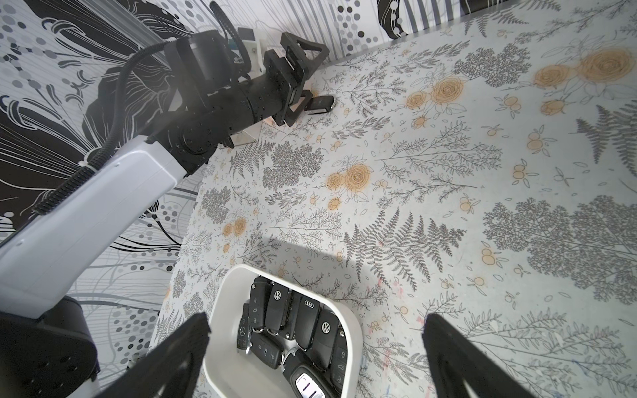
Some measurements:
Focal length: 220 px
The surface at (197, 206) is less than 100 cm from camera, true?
Yes.

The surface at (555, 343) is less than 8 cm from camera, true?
No.

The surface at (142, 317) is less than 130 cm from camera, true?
Yes.

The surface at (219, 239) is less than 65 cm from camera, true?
Yes.

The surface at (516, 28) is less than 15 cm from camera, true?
No.

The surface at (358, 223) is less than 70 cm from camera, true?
Yes.

